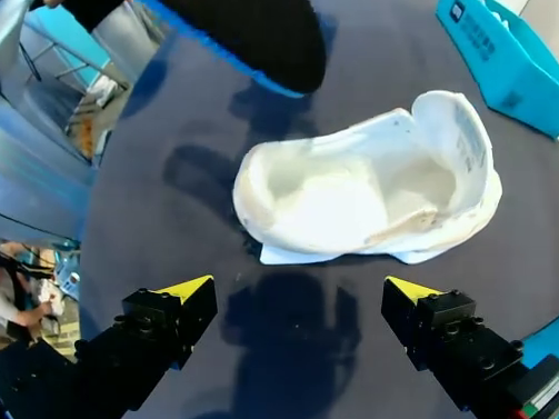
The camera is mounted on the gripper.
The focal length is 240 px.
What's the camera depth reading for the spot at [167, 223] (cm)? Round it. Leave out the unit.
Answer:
25
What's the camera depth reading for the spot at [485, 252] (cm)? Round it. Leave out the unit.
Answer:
21
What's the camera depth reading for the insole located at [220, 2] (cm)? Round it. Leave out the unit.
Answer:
5
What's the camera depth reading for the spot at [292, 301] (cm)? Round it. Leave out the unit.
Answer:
22
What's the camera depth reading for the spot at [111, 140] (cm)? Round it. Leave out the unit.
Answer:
29
